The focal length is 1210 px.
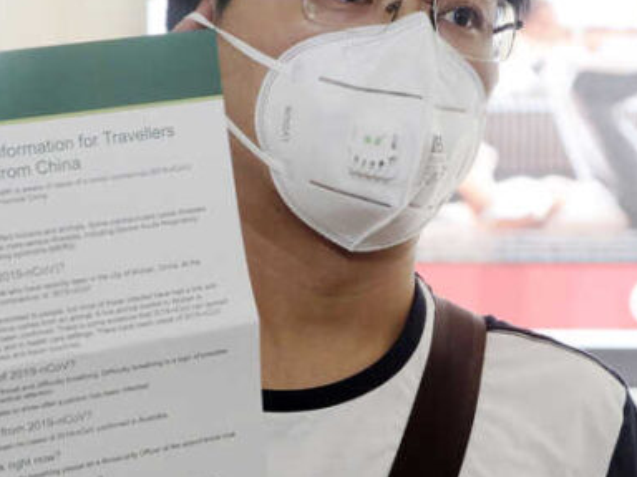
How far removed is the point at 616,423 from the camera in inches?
47.4

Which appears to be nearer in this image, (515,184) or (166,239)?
(166,239)

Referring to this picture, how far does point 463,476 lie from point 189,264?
0.43 meters

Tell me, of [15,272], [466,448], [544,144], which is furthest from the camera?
[544,144]

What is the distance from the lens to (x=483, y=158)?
442 cm

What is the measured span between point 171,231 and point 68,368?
0.38 ft

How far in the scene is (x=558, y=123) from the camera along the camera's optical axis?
14.3 ft

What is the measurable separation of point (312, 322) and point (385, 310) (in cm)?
8

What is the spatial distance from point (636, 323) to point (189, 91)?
3884 mm

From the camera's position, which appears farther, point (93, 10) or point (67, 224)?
point (93, 10)

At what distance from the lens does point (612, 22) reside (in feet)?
14.3

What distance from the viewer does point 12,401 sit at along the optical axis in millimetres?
794

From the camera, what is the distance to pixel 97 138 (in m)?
0.81

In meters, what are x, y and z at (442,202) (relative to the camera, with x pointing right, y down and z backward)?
(0.12, -0.03, -1.14)

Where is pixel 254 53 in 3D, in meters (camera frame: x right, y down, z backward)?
(-0.06, -0.17, -1.10)

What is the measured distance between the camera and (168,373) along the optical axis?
0.82m

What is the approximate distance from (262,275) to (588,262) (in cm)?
343

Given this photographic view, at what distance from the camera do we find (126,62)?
81cm

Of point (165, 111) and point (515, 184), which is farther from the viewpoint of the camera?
point (515, 184)

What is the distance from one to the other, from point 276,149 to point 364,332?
214 millimetres

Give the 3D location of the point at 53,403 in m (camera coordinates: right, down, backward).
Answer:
(-0.18, 0.11, -0.80)

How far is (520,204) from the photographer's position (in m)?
4.42

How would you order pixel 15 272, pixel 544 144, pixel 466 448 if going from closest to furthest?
pixel 15 272, pixel 466 448, pixel 544 144
